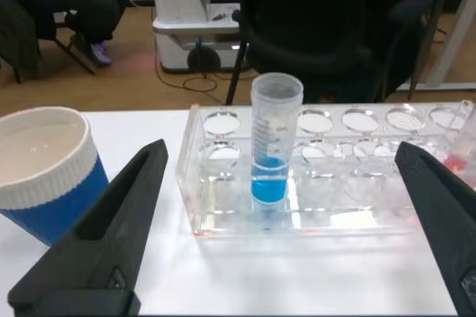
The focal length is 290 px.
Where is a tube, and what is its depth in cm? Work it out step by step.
Pixel: (273, 144)
Edges: (251, 141), (294, 141)
Size in the image = 294 - 251 = 43 px
Real size ≈ 2.7 cm
Distance = focal length * real size / size in the image = 290 * 2.7 / 43 = 18.2 cm
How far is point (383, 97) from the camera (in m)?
1.143
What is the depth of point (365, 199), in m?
0.229
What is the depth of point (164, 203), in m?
0.259
